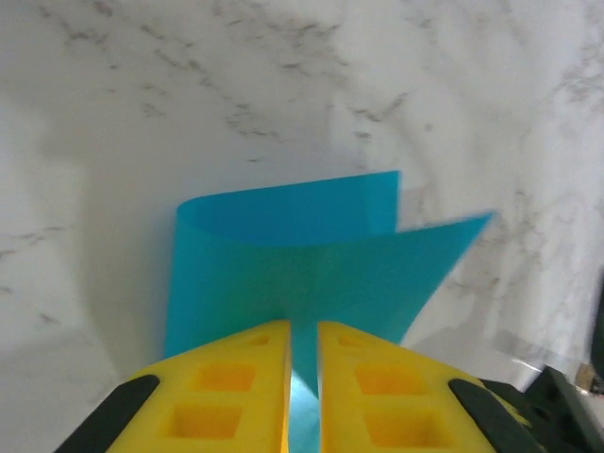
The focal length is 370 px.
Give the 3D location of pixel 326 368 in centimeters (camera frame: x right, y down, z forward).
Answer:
(0.5, 2.6, 6.8)

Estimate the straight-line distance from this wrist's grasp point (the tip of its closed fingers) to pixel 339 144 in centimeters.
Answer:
6.0

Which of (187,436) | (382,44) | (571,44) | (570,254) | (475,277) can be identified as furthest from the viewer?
(570,254)

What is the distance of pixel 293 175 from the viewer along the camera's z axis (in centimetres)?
10.8

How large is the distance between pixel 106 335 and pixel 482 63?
0.586ft

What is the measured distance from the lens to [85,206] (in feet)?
0.24

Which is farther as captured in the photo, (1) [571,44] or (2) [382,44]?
(1) [571,44]

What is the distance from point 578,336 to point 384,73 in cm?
48.1

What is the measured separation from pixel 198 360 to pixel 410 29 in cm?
12.4

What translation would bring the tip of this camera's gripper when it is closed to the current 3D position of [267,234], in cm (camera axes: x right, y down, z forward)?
(-1.0, -2.7, 0.9)

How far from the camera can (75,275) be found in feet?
0.25

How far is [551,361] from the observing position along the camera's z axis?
376mm

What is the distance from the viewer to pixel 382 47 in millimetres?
121

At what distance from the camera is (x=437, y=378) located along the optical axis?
6.3 centimetres

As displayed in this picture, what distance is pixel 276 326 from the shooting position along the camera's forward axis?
8.5 centimetres

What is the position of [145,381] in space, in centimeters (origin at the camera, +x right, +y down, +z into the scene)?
(-2.6, 2.6, 6.2)

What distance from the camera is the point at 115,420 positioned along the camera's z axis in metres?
0.05

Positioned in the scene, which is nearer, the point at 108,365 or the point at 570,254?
the point at 108,365

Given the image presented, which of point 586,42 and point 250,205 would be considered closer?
point 250,205

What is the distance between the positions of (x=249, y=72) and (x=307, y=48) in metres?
0.02

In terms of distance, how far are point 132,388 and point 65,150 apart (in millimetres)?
46

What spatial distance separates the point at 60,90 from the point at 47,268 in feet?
0.11

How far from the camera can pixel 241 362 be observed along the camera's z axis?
0.07 meters

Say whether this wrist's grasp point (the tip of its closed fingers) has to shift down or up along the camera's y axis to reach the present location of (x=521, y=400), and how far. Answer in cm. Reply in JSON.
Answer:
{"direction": "down", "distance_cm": 4.3}

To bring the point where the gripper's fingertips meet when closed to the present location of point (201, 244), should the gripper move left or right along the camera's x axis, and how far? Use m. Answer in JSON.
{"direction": "left", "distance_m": 0.024}

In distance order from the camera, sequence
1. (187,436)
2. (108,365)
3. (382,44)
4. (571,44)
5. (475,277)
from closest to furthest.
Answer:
(187,436) → (108,365) → (382,44) → (475,277) → (571,44)

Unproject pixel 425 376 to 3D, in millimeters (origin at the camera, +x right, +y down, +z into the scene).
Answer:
(22, 26, 64)
